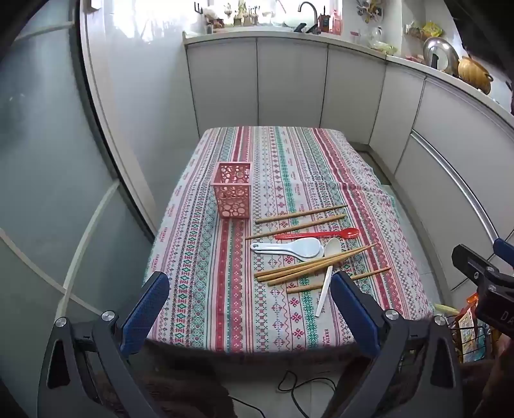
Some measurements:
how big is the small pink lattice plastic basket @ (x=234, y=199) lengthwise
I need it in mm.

122

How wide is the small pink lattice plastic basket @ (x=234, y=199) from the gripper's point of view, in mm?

71

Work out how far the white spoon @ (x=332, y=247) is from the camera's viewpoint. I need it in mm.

371

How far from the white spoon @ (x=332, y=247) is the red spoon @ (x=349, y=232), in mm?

65

